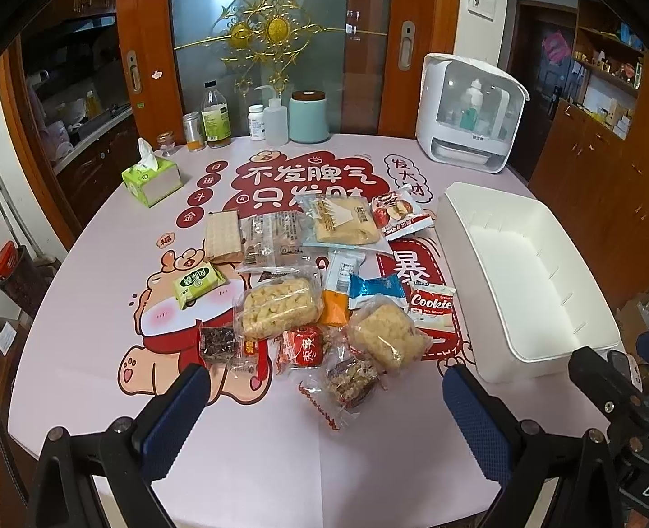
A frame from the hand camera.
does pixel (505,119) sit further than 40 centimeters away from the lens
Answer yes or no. Yes.
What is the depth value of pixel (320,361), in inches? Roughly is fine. 11 inches.
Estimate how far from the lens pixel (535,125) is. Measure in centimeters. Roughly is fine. 204 centimeters.
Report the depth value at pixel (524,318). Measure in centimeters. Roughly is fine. 33 centimeters.
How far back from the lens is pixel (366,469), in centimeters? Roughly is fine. 21 centimeters.
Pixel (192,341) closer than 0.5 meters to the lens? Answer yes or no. Yes.
